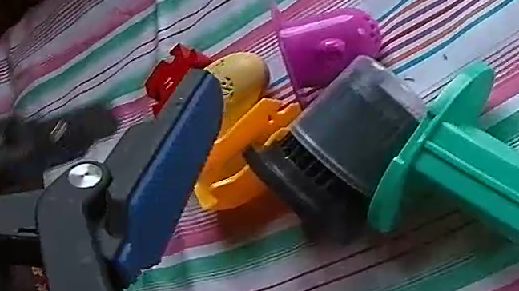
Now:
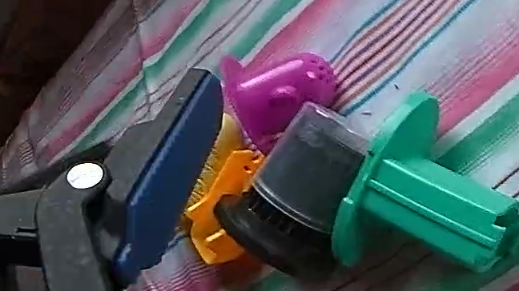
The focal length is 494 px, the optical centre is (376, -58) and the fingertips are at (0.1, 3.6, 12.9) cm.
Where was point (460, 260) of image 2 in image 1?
[512, 231]
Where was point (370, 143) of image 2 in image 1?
[428, 104]
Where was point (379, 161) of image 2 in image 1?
[438, 122]
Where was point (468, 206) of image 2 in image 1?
out of view
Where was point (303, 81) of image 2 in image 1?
[352, 37]
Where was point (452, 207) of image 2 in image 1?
[512, 176]
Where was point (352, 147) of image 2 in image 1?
[408, 106]
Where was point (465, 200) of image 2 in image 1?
out of view
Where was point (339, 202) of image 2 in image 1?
[388, 161]
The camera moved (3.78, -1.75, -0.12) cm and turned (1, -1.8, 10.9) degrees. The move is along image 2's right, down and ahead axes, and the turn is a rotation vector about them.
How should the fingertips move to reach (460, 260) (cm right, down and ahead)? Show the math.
Match in image 1: (512, 231)
Lens distortion: too large to triangulate
Depth by eye ~ 13.5 cm
Right of the camera ~ 2.7 cm
Down from the camera ~ 10.4 cm
Offset = (right, down, depth) - fingertips = (2.7, 10.4, 13.5) - (0.1, 3.6, 12.9) = (2.6, 6.8, 0.6) cm
Would the fingertips close on that exact spot? no
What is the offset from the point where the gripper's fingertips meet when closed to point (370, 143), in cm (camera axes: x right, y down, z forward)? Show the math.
Match in image 1: (428, 104)
Lens distortion: large, but it has little effect on this depth
Without the rotation = (428, 104) rotated by (-1, 1.8, -10.9) degrees = (475, 100)
Disparity in x = 475 - 370 = 105 px
Pixels from centre = 475 - 376 = 99 px
Depth = (focal length * move right - pixels from centre * move ahead) / disparity = (494 * 3.78 - 99 * (-0.12)) / 105 = (1867.32 - (-11.88)) / 105 = 1879.2 / 105 = 17.9 cm
Right of the camera ~ -0.2 cm
Down from the camera ~ 7.7 cm
Offset = (right, down, depth) - fingertips = (-0.2, 7.7, 17.9) - (0.1, 3.6, 12.9) = (-0.3, 4.1, 5.0) cm
Would the fingertips close on that exact spot? no
